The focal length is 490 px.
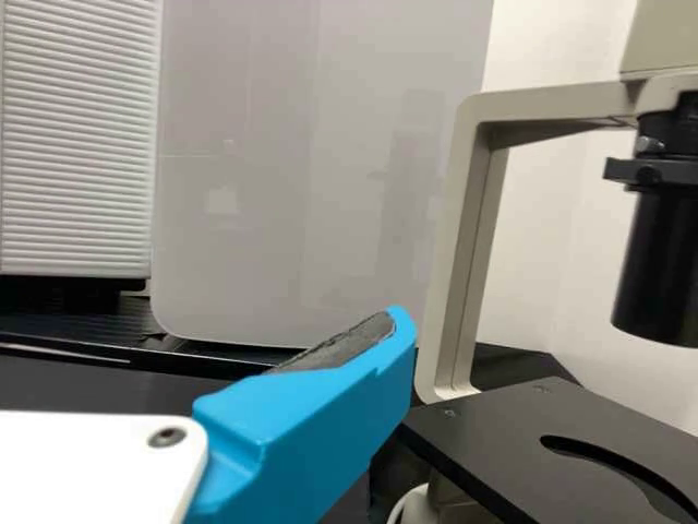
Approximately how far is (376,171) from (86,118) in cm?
26.9

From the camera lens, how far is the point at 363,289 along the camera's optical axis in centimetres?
43.0

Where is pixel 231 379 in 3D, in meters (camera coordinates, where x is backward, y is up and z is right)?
(-0.403, -0.096, -0.096)

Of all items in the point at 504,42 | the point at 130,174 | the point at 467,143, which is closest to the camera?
the point at 467,143

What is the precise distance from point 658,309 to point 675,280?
0.053ft

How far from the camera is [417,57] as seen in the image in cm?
39.3

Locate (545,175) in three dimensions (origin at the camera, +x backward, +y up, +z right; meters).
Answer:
(-0.920, 0.160, 0.367)

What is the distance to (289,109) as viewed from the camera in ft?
1.26

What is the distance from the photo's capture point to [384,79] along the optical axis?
0.39 metres

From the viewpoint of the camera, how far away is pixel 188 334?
1.345ft

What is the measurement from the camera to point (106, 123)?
0.46 metres

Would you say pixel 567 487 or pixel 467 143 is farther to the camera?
pixel 467 143

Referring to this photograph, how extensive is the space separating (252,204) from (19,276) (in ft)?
0.81

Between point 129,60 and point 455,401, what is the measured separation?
1.332 feet

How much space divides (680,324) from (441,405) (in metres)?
0.14

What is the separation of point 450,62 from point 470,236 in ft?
0.50

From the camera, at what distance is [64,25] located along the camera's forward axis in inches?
16.70

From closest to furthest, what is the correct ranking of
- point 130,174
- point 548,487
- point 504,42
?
point 548,487, point 130,174, point 504,42

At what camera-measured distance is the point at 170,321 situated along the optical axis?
1.329ft

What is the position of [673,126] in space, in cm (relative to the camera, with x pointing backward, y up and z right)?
(-22.0, 6.0, 14.5)

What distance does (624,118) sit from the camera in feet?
0.86

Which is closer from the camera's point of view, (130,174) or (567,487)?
(567,487)

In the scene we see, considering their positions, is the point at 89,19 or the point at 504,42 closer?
the point at 89,19
